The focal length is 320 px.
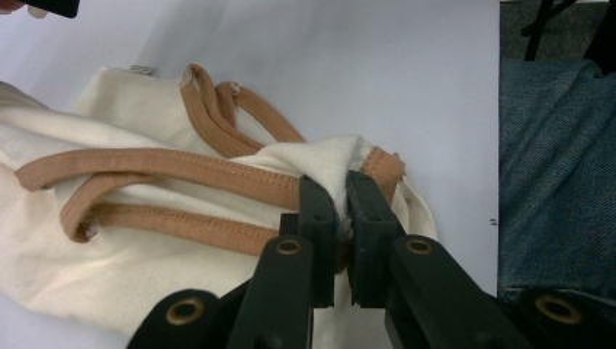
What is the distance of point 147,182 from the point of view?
0.442 feet

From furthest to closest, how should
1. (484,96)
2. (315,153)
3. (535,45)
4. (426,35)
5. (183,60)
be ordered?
(535,45)
(183,60)
(426,35)
(484,96)
(315,153)

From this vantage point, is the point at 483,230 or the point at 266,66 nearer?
the point at 483,230

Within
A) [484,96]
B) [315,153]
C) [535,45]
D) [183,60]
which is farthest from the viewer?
[535,45]

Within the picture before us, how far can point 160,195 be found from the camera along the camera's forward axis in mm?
132

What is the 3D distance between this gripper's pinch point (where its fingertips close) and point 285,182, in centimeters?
1.9

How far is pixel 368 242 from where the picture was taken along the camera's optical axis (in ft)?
0.251

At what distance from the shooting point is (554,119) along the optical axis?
0.212m

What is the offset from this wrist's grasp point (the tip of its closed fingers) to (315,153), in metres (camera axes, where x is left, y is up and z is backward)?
(0.006, 0.016, -0.007)

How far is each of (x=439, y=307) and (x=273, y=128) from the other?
5.34 inches

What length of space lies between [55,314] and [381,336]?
0.147 meters

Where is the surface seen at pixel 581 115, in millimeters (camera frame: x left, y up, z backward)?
(-182, 39, -207)

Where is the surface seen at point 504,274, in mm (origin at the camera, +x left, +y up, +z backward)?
(-118, -59, -186)

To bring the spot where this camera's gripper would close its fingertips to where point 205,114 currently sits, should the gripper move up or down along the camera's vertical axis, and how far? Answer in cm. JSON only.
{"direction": "up", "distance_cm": 4.1}

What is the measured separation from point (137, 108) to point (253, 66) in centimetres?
7.9

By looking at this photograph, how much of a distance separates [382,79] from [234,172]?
0.346 ft

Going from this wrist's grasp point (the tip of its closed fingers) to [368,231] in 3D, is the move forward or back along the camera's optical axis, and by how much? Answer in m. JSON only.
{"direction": "back", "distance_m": 0.037}

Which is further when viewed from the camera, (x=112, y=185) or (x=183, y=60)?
(x=183, y=60)

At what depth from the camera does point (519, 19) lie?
3.476ft

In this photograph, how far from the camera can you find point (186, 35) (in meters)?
0.223

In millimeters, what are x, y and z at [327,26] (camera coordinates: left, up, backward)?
(-13, 95, -202)

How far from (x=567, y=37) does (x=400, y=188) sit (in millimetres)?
1236

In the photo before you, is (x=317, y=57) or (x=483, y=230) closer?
(x=483, y=230)

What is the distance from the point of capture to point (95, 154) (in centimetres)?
12.7

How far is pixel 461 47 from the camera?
0.583 ft

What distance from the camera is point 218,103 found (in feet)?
0.584

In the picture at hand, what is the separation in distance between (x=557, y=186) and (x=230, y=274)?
19.8 cm
